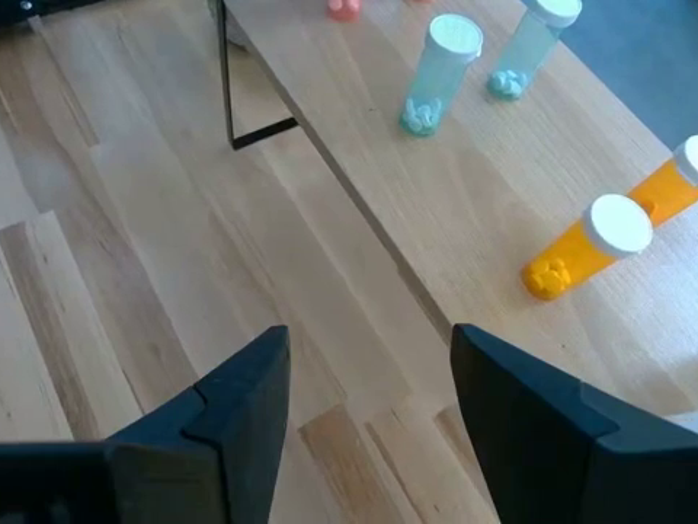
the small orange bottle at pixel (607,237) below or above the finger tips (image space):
Above.
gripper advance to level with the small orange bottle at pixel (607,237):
8 centimeters.
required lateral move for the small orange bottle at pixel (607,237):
Right.
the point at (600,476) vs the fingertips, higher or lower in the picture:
Lower.
